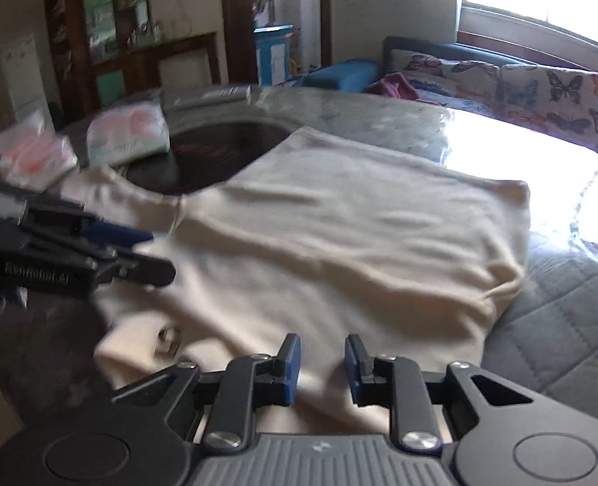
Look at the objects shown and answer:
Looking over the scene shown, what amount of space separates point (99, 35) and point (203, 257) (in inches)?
193.17

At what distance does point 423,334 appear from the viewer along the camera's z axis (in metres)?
0.169

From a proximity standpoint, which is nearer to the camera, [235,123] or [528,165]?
[528,165]

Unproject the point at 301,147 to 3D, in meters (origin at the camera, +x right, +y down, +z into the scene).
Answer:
(0.003, -0.113, 0.385)

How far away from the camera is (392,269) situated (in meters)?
0.218

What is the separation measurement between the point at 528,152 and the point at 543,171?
59mm

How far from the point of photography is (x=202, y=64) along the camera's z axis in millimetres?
2317

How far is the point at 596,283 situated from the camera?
0.195 meters

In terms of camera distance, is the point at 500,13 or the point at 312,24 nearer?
the point at 500,13

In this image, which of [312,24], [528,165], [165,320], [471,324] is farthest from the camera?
[312,24]

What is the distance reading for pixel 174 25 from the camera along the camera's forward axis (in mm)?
2224

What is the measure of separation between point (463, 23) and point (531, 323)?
2.575 meters

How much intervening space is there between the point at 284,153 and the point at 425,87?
4.973 feet

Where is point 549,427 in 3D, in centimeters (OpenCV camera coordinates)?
(4.9, 3.6, 4.4)

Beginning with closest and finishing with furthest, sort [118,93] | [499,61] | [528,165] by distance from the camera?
[528,165], [499,61], [118,93]

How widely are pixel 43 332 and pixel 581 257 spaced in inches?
17.89

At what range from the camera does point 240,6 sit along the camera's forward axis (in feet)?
6.712

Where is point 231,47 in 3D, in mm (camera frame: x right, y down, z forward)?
(-541, -1502, 2231)

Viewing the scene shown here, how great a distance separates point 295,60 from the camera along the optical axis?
3.835 meters

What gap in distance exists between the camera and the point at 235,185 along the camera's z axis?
0.312 m

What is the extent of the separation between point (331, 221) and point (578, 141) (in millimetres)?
1775

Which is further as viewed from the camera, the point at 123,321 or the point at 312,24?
the point at 312,24

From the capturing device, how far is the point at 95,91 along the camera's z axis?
9.687 ft
